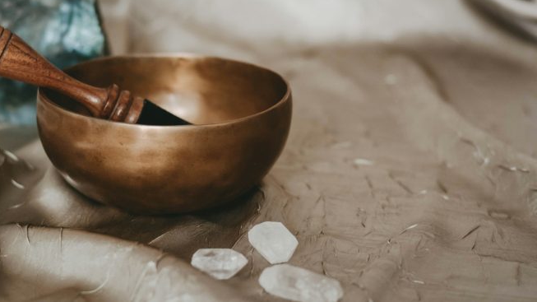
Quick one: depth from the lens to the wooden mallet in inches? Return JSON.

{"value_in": 20.0}

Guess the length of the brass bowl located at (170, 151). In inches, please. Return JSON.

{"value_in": 5.2}

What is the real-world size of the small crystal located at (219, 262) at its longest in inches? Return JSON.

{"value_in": 1.1}

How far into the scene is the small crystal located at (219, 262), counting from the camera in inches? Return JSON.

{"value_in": 18.9}

